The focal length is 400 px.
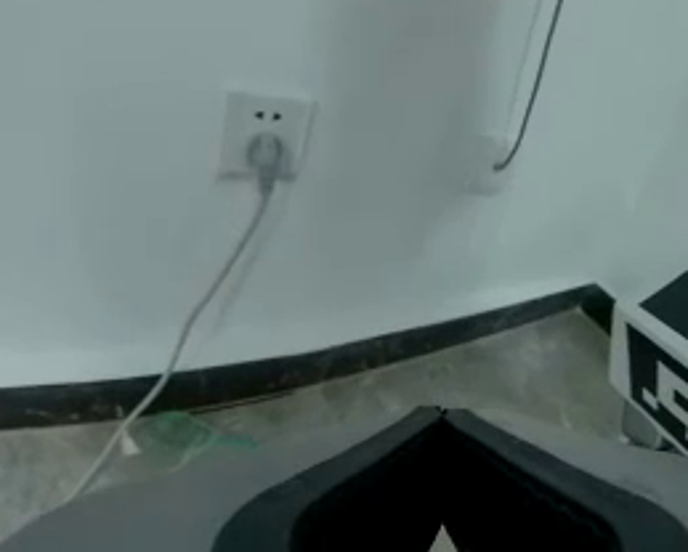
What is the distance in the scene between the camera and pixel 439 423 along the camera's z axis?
10.1cm

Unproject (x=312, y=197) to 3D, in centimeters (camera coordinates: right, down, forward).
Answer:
(-3.9, -9.1, 46.9)

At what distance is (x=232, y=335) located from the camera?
55.9cm

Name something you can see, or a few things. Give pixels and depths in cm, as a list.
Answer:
- wall socket (266, 141): 39.9 cm

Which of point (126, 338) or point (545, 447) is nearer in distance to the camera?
point (545, 447)

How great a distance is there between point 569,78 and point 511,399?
0.602 m

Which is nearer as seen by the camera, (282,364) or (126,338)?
(126,338)

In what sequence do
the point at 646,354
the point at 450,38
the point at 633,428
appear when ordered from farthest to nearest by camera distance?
1. the point at 450,38
2. the point at 633,428
3. the point at 646,354

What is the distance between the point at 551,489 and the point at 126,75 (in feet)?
1.295

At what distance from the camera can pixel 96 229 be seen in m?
0.392

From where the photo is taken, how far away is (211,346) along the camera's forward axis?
551 millimetres

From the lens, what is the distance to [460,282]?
2.323ft

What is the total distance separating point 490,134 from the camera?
1.667ft

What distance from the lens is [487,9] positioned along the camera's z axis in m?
0.380

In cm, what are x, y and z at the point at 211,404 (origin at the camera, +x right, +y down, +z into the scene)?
(-20.0, 19.2, 60.3)

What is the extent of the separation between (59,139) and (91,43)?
92 mm

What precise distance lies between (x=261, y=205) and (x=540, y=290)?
704 millimetres

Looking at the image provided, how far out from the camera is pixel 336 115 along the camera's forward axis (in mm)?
411
